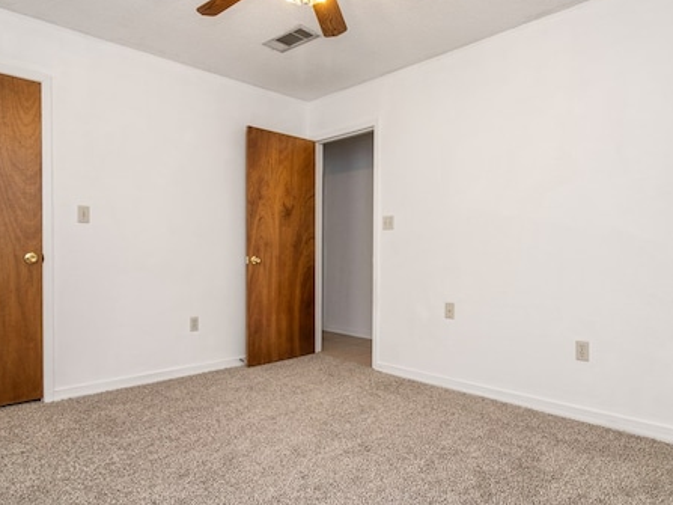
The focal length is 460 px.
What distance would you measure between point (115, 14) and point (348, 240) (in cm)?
338

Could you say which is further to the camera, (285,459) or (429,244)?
(429,244)

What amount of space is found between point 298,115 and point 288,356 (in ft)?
7.42

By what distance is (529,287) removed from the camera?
9.57ft

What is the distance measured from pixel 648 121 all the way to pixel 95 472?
10.4ft

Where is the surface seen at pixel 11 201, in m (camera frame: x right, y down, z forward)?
(-1.98, -0.31, 2.74)

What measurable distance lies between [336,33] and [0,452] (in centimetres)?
266

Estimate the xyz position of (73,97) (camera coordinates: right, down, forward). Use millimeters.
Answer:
(-1729, -1011, 3001)

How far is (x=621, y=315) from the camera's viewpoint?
100.0 inches

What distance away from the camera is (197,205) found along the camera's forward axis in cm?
365

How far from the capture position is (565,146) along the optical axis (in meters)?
2.79

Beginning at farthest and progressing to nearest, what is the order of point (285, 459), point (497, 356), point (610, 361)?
point (497, 356) → point (610, 361) → point (285, 459)

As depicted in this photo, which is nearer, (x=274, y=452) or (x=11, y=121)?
(x=274, y=452)

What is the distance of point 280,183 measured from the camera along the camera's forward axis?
159 inches

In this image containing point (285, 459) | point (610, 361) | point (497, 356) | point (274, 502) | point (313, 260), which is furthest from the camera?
point (313, 260)

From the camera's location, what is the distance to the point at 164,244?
344cm

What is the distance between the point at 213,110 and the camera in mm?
3759

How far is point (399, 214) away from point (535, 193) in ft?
3.45

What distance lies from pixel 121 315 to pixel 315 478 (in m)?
2.01

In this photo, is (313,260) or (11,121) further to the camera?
(313,260)

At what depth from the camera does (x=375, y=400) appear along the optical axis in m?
2.95

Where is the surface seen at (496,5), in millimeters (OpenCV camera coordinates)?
(913, -1413, 2741)

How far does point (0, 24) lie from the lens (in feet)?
9.01
